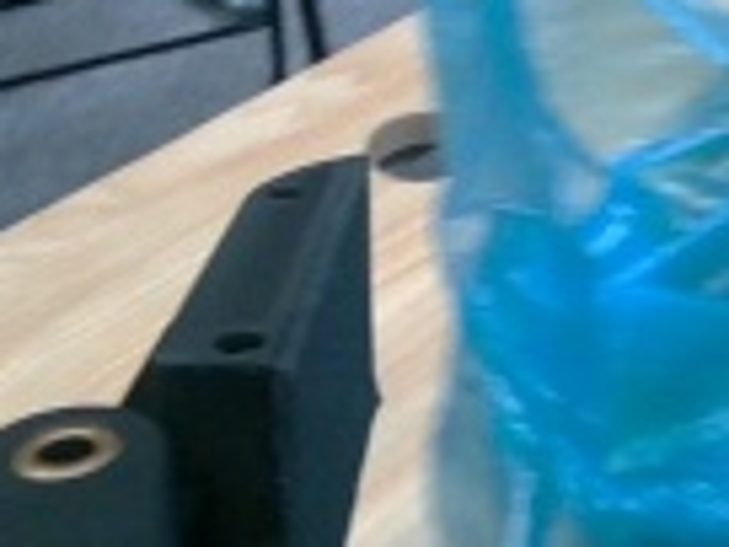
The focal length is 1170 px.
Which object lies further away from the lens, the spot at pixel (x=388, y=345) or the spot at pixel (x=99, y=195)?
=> The spot at pixel (x=99, y=195)
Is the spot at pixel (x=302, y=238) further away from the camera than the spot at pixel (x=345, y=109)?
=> No
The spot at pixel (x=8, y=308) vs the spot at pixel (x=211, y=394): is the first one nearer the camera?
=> No
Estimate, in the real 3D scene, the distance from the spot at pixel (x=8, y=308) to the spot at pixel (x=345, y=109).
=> 16.9 cm
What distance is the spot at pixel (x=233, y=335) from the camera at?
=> 8.0 cm
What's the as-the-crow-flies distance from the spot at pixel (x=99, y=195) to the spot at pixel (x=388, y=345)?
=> 15.7 cm
